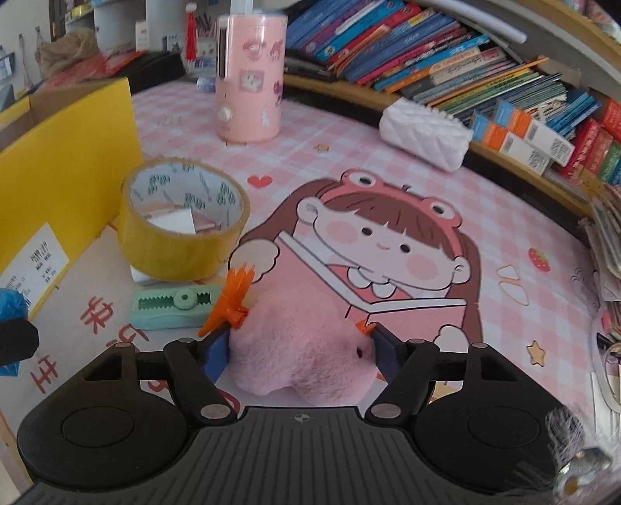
Moving sideways at a steady speed, the yellow tape roll would exit the picture quickest by heading which way, left or right?
A. right
B. left
Answer:
B
Which way would a fan aimed from the yellow tape roll at the pink fluffy plush push the air, left or right as seen by the camera?
A. right
B. left
Answer:
A
